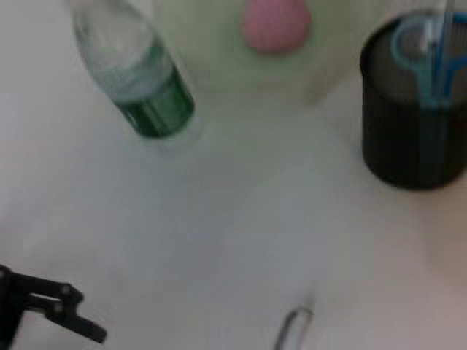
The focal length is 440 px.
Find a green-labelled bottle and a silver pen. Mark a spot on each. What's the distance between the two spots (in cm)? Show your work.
Green-labelled bottle: at (139, 81), depth ≈ 32.5 cm
Silver pen: at (291, 329), depth ≈ 29.3 cm
Gap across the image ≈ 20.1 cm
Depth gap = 32.5 - 29.3 = 3.2 cm
Distance = √(gap across the image² + depth gap²) = √(20.1² + 3.2²) = 20.4 cm
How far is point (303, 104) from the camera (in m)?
0.402
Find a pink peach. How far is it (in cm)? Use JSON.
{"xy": [276, 22], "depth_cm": 40.5}
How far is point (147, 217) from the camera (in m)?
0.379
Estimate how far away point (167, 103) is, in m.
0.348
